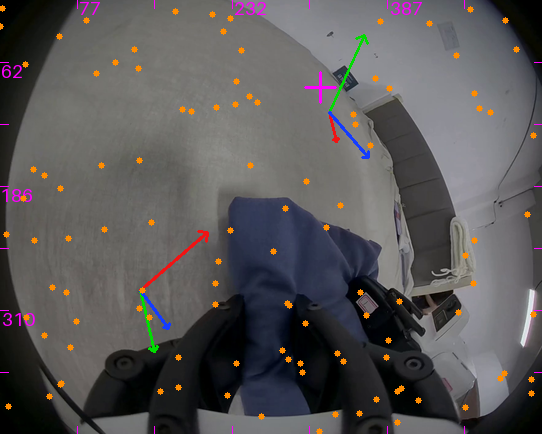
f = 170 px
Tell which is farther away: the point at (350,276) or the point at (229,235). The point at (350,276)
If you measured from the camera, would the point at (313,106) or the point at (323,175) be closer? The point at (323,175)
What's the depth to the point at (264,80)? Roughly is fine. 7 in
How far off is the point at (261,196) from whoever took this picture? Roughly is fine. 5 in
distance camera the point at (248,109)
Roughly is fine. 6 in
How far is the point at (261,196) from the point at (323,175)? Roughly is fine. 5 in
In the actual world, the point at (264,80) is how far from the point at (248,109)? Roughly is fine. 3 in
